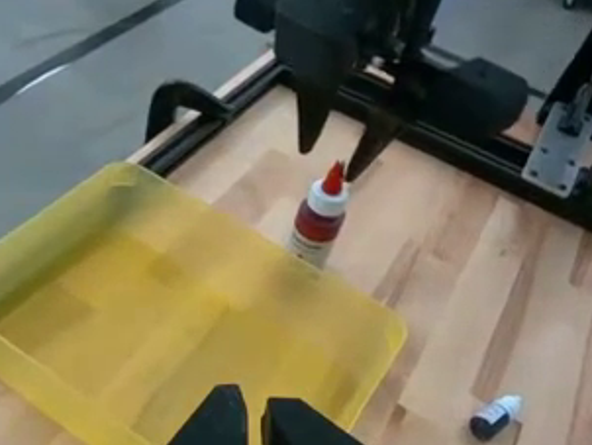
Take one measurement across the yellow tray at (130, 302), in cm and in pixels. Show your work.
Physical size ~ 19.0 cm
Edge pixels: (89, 444), (236, 219)
Apparent size = sqrt((236 - 89)**2 + (444 - 219)**2) = 269 px
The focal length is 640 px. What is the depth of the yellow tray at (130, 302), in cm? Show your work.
Distance = focal length * physical size / apparent size = 640 * 19.0 / 269 = 45.2 cm
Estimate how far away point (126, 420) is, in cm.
42.4
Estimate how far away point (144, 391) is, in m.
0.441
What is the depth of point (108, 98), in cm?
216.1
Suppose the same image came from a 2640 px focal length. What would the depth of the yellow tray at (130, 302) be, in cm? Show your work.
Distance = focal length * physical size / apparent size = 2640 * 19.0 / 269 = 186.5 cm
